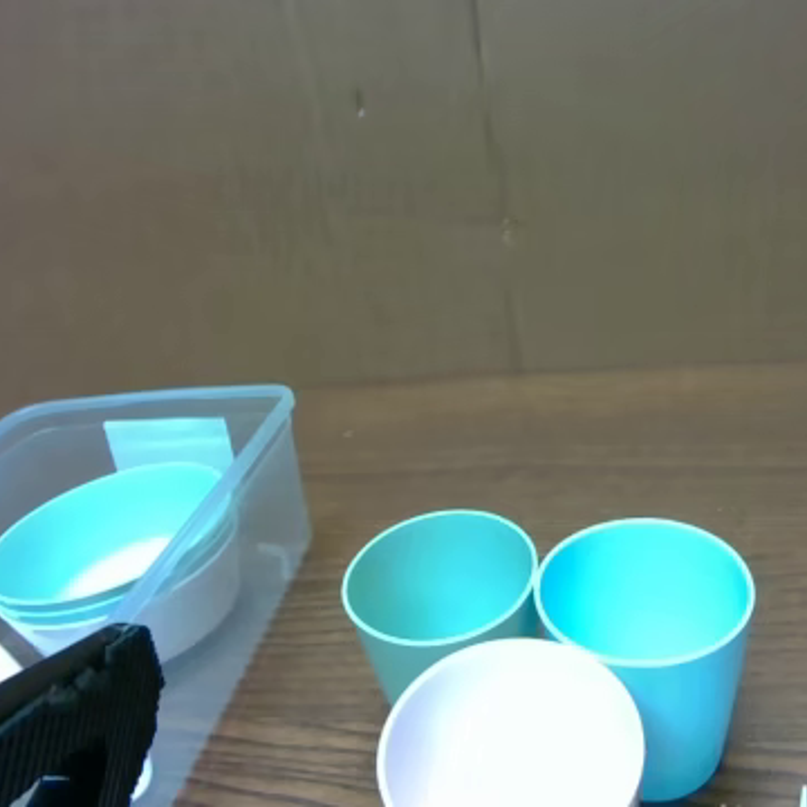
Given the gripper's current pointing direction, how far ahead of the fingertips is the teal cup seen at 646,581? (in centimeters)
16.4
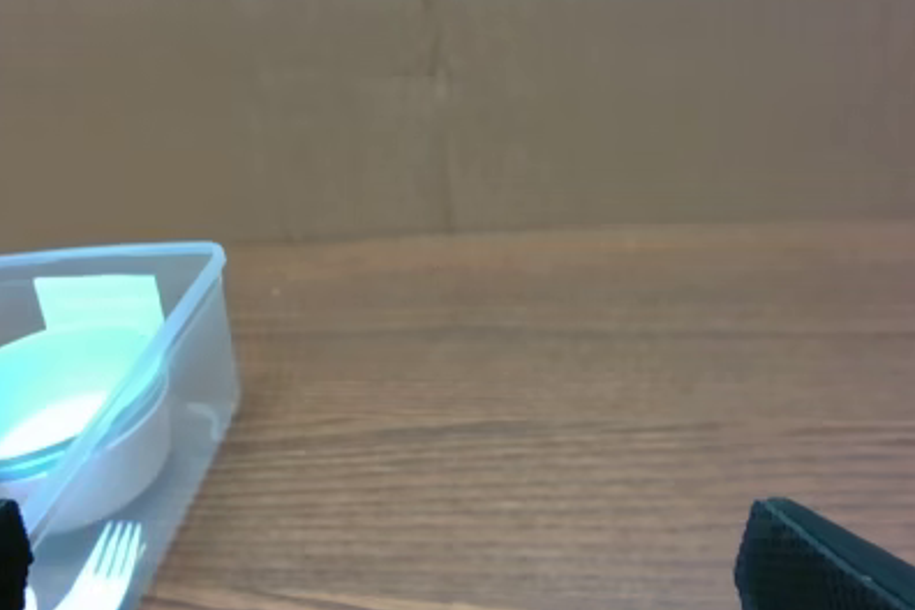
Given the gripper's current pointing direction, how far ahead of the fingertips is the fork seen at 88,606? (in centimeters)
15.1
